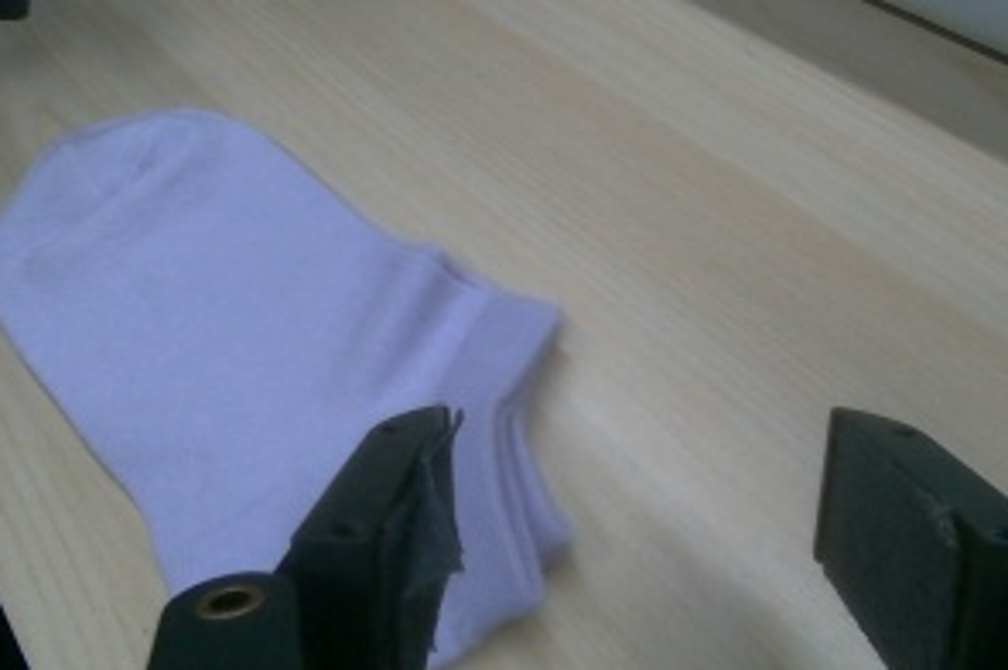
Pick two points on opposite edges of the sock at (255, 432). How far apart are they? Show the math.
True size ~ 9.6 cm
Opposite edges: (167, 582), (378, 227)
Apparent size = sqrt((378 - 167)**2 + (582 - 227)**2) = 413 px
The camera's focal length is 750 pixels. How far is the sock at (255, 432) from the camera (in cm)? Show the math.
Depth = focal length * true size / apparent size = 750 * 9.6 / 413 = 17.4 cm
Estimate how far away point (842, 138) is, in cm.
19.0
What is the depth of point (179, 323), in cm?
18.3
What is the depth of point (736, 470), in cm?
14.9
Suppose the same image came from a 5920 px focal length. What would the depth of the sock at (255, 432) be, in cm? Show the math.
Depth = focal length * true size / apparent size = 5920 * 9.6 / 413 = 137.6 cm
